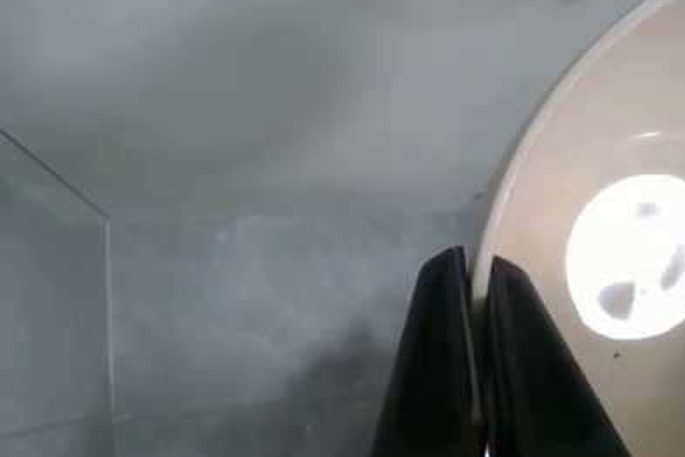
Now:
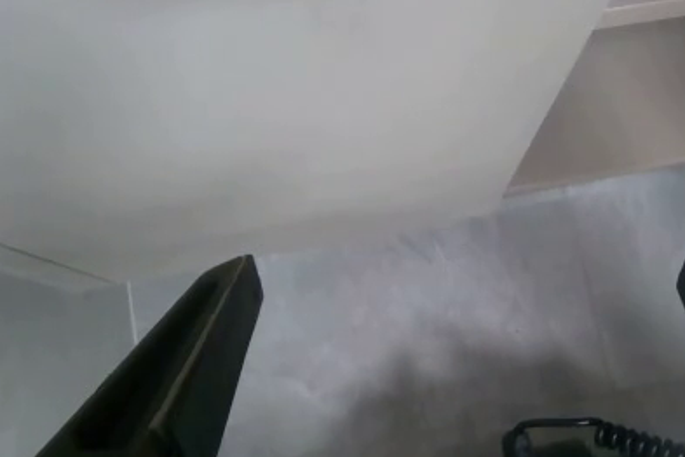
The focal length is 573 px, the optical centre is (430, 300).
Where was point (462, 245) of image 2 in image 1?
[425, 234]
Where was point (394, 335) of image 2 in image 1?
[356, 306]
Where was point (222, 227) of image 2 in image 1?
[234, 183]
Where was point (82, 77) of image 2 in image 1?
[212, 42]
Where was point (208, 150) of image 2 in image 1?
[266, 115]
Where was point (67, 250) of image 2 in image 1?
[93, 181]
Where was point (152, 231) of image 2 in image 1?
[175, 176]
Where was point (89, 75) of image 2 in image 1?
[218, 42]
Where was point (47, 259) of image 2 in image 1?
[70, 186]
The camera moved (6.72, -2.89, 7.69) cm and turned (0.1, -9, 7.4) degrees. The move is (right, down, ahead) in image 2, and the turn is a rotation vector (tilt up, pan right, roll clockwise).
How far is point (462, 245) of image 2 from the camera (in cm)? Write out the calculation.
In image 1: (425, 234)
Lens distortion: small
Without the rotation = (425, 234) rotated by (-0.1, 9, -7.4) degrees = (507, 230)
Disparity in x = 507 - 462 = 45 px
Pixels from centre = 507 - 430 = 77 px
Depth = (focal length × move right - pixels from centre × move ahead) / disparity = (573 × 6.72 - 77 × 7.69) / 45 = (3850.56 - 592.13) / 45 = 3258.43 / 45 = 72.4 cm
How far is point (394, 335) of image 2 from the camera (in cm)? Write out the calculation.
In image 1: (356, 306)
Lens distortion: small
Without the rotation = (356, 306) rotated by (-0.1, 9, -7.4) degrees = (448, 311)
Disparity in x = 448 - 394 = 54 px
Pixels from centre = 448 - 430 = 18 px
Depth = (focal length × move right - pixels from centre × move ahead) / disparity = (573 × 6.72 - 18 × 7.69) / 54 = (3850.56 - 138.42) / 54 = 3712.14 / 54 = 68.7 cm
